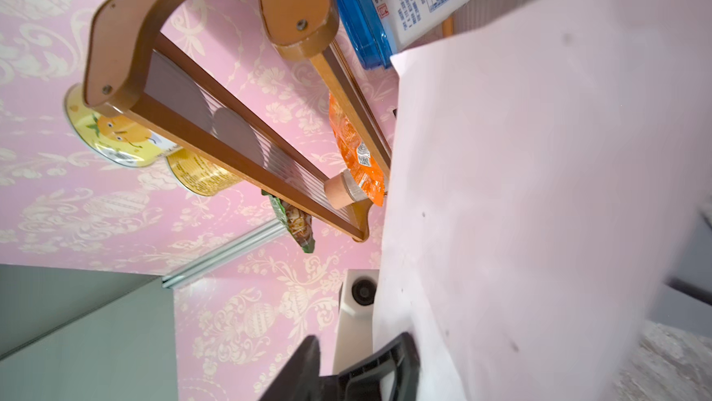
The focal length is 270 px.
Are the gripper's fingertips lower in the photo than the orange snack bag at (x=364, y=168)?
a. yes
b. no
a
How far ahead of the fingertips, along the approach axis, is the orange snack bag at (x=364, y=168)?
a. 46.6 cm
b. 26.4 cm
b
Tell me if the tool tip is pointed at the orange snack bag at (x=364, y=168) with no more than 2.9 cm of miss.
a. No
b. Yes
a
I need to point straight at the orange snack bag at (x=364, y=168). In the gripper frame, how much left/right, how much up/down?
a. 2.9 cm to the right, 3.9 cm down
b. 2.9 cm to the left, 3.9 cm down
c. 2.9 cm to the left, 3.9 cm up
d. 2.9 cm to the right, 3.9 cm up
b
